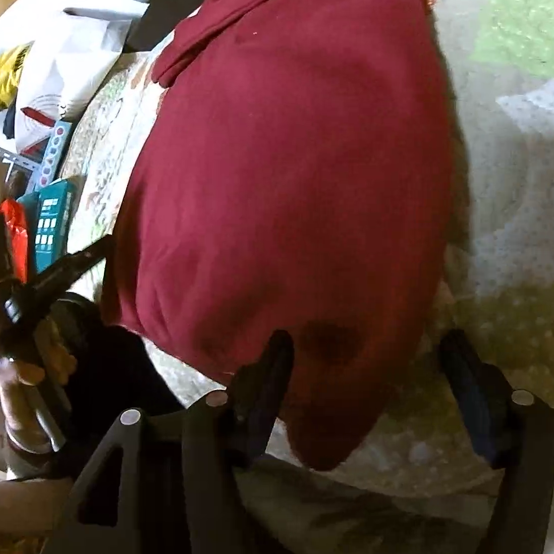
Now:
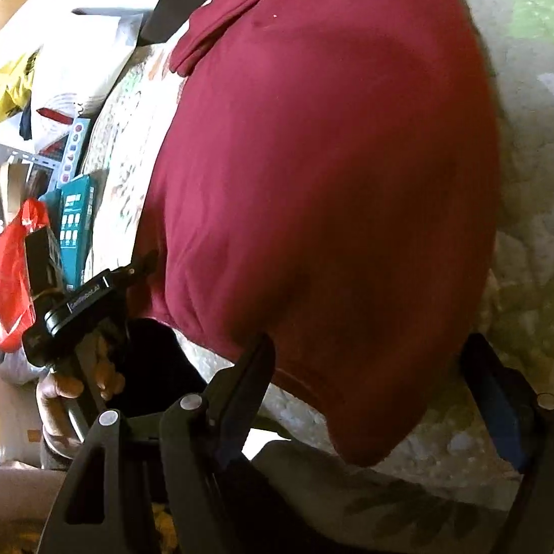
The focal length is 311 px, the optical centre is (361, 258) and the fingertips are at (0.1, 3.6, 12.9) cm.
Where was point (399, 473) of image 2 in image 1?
[364, 484]
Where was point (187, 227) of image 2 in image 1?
[160, 237]
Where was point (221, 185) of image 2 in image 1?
[194, 197]
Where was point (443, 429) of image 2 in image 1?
[403, 439]
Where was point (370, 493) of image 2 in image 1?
[335, 508]
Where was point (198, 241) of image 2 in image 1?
[170, 251]
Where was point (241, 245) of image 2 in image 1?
[211, 256]
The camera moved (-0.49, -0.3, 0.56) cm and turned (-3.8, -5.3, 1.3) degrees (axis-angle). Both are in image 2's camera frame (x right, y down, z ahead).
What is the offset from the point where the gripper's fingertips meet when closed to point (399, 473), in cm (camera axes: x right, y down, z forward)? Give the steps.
Same point in image 1: (364, 484)
Lens distortion: too large to triangulate
Depth by eye ≈ 12.9 cm
Right of the camera ≈ 1.9 cm
Down from the camera ≈ 10.8 cm
Offset = (right, down, depth) - fingertips = (1.9, 10.8, 12.9) - (0.1, 3.6, 12.9) = (1.8, 7.2, 0.0) cm
Between the fingers? no
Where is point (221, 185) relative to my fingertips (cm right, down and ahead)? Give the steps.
Same point in image 1: (194, 197)
Lens distortion: too large to triangulate
Depth by eye ≈ 18.1 cm
Right of the camera ≈ -9.0 cm
Down from the camera ≈ -4.7 cm
Offset = (right, down, depth) - fingertips = (-9.0, -4.7, 18.1) - (0.1, 3.6, 12.9) = (-9.1, -8.3, 5.2) cm
Between the fingers? no
